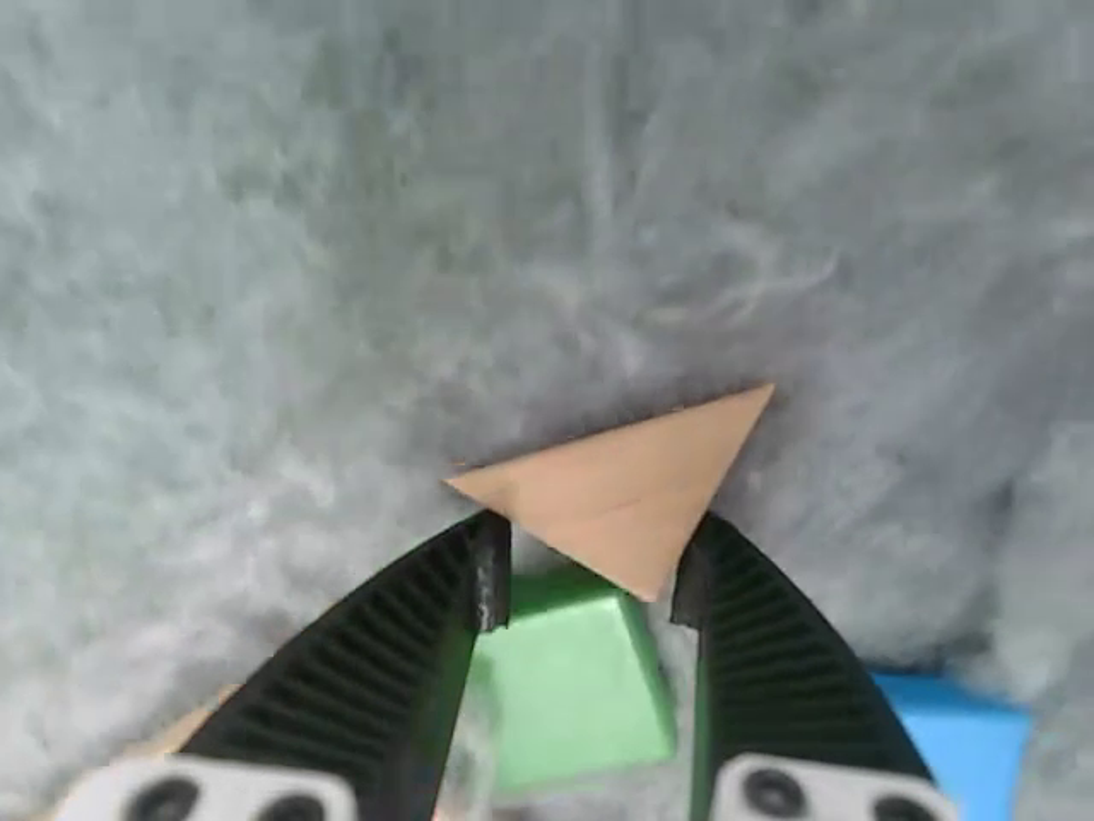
What's the camera depth reading for the green square located at 571,683?
A. 0.064m
B. 0.129m
Answer: B.
What gripper opening do I need for the green square located at 571,683?
A. 0.045m
B. 0.012m
C. 0.029m
D. 0.019m
Answer: C.
Taking depth into account, what's the distance between the green square located at 571,683 and the small tan triangle located at 624,479?
A. 0.120m
B. 0.084m
C. 0.058m
D. 0.041m
Answer: D.
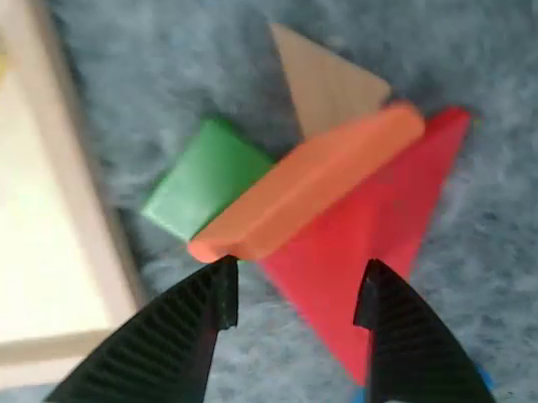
What's the camera depth reading for the green block located at 199,181?
A. 0.254m
B. 0.130m
Answer: B.
What gripper opening do I need for the green block located at 199,181 (metres)?
Answer: 0.020m
Taking depth into account, what's the distance between the green block located at 199,181 and the plain wooden triangle located at 330,83?
A. 0.078m
B. 0.015m
C. 0.026m
D. 0.045m
Answer: D.
